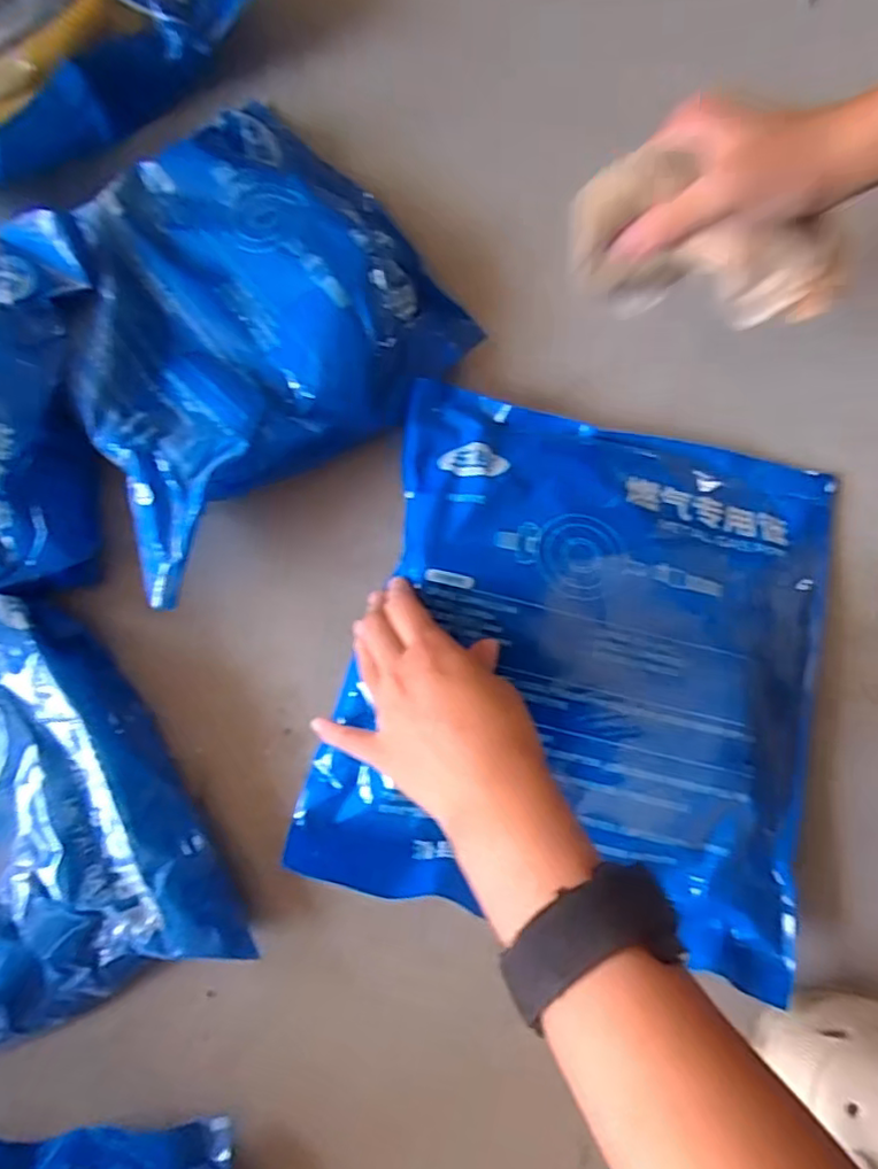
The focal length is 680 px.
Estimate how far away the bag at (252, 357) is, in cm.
43.2
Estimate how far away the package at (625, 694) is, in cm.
39.7
